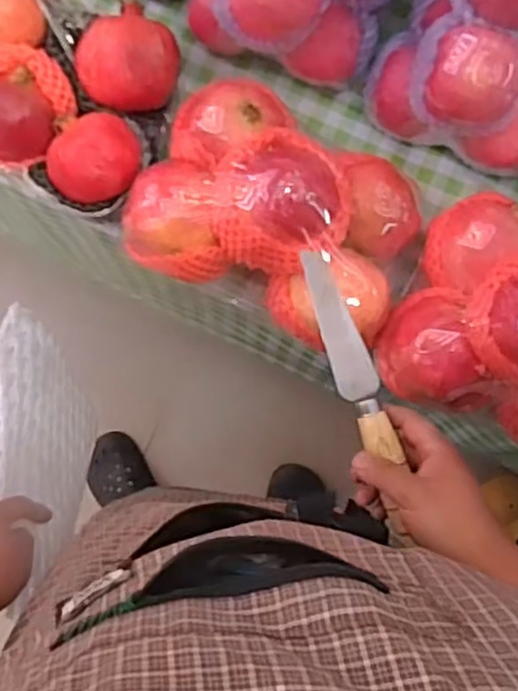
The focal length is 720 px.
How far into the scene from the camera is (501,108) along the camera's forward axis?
0.59 meters

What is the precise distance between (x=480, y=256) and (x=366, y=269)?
99mm

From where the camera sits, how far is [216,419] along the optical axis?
1441 millimetres

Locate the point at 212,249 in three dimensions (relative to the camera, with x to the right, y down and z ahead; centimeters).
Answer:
(-4.2, -8.5, 62.7)

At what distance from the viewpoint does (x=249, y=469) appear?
145.8 cm

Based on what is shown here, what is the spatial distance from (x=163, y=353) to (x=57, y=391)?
2.234 feet

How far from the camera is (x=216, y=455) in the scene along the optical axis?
4.752ft

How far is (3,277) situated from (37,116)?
3.020 feet

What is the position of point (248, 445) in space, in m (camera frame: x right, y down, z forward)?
(-0.023, 0.198, 1.453)

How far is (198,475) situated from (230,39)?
963 mm

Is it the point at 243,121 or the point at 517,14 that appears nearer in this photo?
the point at 517,14

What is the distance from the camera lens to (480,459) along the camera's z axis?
1.14m

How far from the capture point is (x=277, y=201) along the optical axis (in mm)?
595

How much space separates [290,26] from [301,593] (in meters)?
0.51

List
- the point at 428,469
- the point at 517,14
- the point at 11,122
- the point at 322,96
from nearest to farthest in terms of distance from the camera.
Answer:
the point at 428,469, the point at 517,14, the point at 11,122, the point at 322,96

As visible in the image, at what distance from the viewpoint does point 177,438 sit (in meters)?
1.43

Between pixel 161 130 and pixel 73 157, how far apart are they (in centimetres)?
9.7

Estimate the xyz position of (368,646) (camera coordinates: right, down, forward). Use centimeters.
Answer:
(3.7, 10.2, 24.7)

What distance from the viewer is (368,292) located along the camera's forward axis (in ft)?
2.06

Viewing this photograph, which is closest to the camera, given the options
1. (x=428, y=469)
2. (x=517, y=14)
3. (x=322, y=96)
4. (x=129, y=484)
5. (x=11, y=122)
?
(x=428, y=469)

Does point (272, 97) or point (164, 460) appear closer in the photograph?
point (272, 97)

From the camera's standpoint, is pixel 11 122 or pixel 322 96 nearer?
pixel 11 122

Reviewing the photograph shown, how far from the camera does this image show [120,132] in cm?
64.5
